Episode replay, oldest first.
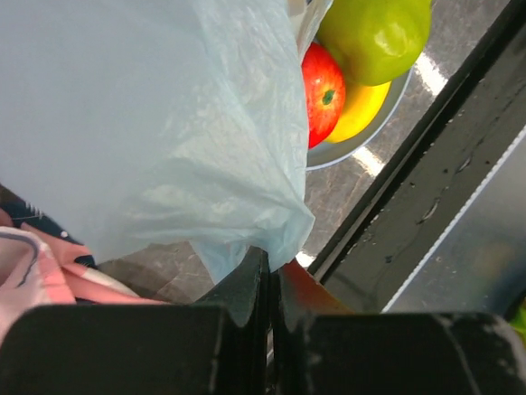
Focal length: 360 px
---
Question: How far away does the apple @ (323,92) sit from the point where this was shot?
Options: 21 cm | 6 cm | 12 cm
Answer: 21 cm

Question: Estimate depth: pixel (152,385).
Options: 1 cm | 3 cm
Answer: 3 cm

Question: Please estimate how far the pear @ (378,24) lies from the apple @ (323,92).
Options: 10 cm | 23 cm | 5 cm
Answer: 5 cm

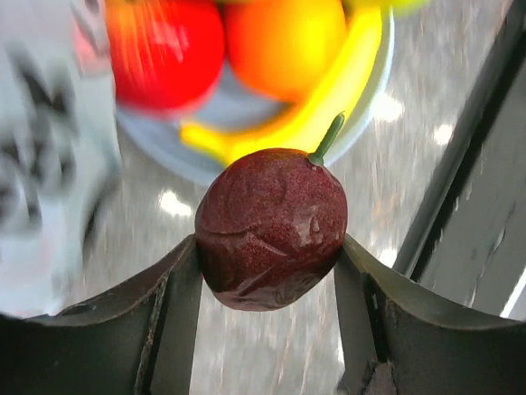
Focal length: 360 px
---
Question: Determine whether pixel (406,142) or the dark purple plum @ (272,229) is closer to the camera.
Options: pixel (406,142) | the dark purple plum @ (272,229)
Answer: the dark purple plum @ (272,229)

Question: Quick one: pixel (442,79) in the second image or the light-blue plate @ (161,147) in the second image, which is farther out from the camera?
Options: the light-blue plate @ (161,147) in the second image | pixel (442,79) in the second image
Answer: pixel (442,79) in the second image

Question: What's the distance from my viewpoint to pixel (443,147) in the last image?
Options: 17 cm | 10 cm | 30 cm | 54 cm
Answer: 30 cm

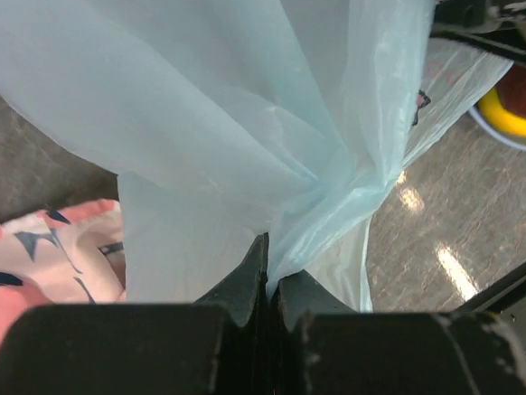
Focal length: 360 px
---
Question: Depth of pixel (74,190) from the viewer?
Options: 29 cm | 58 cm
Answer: 29 cm

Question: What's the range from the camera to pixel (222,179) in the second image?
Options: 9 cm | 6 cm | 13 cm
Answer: 13 cm

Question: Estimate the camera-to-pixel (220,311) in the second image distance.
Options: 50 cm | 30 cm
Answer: 30 cm

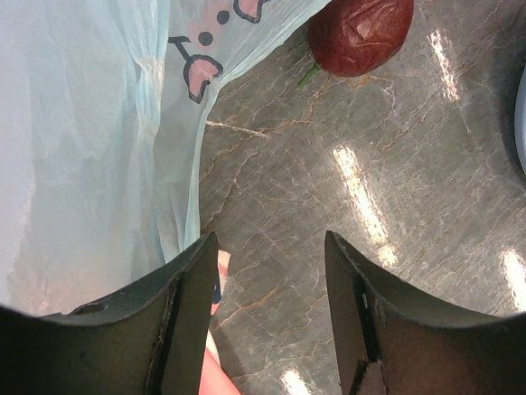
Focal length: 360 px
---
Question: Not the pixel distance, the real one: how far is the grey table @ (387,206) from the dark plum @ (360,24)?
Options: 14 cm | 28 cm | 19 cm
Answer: 14 cm

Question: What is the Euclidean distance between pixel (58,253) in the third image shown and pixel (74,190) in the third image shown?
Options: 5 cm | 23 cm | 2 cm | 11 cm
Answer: 5 cm

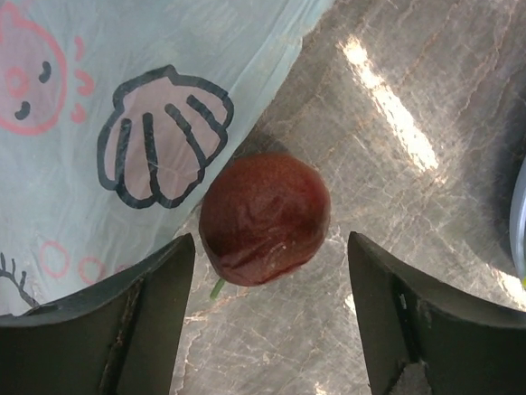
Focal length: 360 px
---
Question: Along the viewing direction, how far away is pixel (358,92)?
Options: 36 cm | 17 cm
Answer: 17 cm

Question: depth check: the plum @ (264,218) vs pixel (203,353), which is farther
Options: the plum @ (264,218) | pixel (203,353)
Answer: pixel (203,353)

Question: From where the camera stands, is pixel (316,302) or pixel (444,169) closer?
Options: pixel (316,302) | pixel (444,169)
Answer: pixel (444,169)

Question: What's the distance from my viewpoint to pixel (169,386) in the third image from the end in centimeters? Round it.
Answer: 3 cm

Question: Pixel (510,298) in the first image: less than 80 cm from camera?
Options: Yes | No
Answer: Yes

